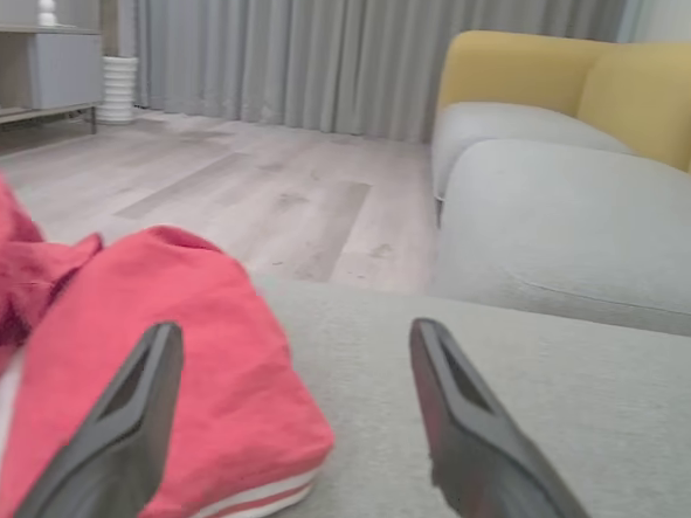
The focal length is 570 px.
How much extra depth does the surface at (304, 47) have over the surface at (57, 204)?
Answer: 1.86 meters
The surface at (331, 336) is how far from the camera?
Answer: 0.39 meters
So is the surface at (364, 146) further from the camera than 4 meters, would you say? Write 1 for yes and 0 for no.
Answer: 0
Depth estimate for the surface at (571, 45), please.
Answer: 2.72 meters
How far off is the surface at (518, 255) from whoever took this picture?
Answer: 0.72 meters
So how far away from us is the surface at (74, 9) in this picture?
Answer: 3.04 meters
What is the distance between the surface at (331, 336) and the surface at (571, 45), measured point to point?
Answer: 2.75 meters
